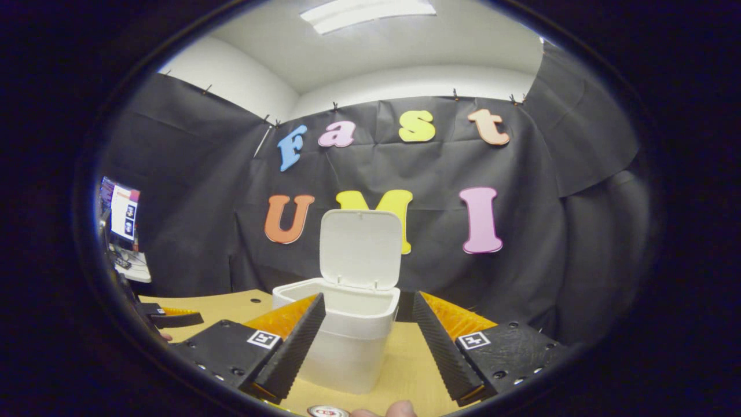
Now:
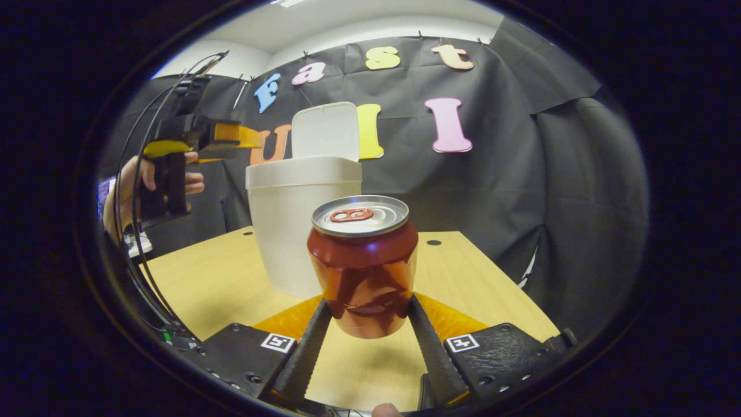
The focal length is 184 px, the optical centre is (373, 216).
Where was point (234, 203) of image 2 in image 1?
[243, 264]
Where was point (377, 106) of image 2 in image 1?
[409, 194]
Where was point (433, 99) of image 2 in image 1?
[469, 189]
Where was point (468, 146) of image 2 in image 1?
[498, 246]
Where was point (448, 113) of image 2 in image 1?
[483, 207]
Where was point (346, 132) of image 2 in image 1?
[385, 252]
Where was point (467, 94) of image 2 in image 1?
[502, 181]
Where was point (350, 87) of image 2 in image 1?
[381, 163]
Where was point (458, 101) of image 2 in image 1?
[494, 191]
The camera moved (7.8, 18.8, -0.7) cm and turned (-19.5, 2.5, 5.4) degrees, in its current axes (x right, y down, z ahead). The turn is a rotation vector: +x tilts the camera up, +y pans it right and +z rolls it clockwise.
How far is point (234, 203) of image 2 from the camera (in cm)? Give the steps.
Same point in image 1: (243, 264)
Lens distortion: too large to triangulate
Estimated depth: about 96.6 cm
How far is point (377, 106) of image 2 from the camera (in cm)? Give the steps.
Same point in image 1: (409, 194)
Lens distortion: too large to triangulate
Estimated depth: about 70.3 cm
